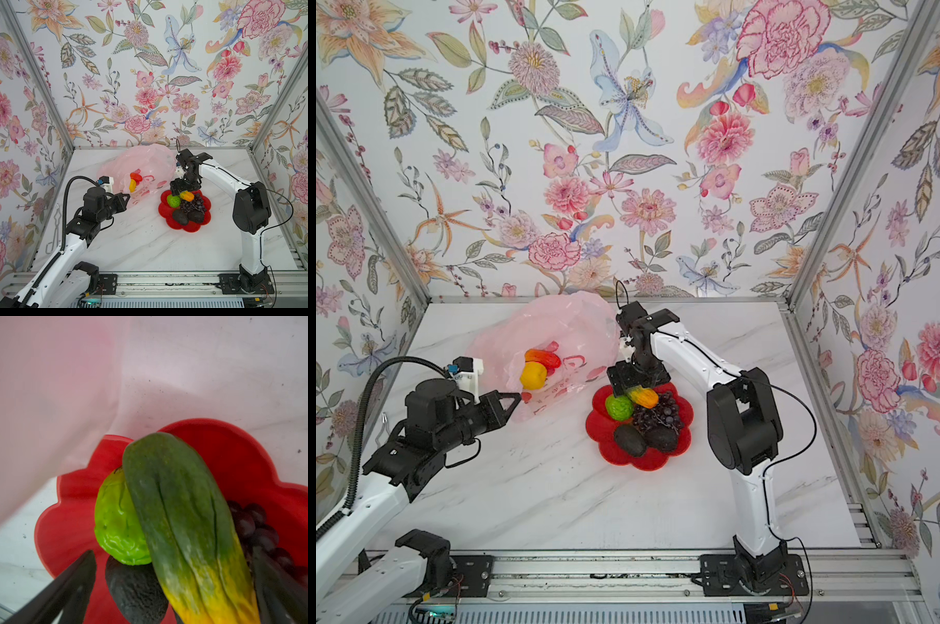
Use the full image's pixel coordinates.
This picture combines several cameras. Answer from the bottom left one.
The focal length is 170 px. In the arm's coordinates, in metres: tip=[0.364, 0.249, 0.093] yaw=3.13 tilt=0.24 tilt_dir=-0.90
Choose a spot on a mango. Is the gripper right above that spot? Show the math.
Mango: at (180, 515)
Where the gripper would land: (174, 562)
Offset right in the image: about 0.004 m
Offset up in the image: about 0.033 m
Image right, in the arm's axes = (cos(yaw), sin(yaw)) = (cos(3.13), sin(3.13)) = (-1.000, 0.012)
Image up, in the arm's axes = (-sin(yaw), cos(yaw)) = (-0.012, -1.000)
Move = offset right * image right + offset up * image up = 0.004 * (-1.000, 0.012) + 0.033 * (-0.012, -1.000) = (-0.004, -0.033) m
Target = tip + move = (0.364, 0.249) + (-0.004, -0.033) = (0.360, 0.216) m
Distance to move = sqrt((-0.004)^2 + (-0.033)^2) = 0.033 m
Lined up (within 0.02 m)? 0.033 >= 0.02, so no
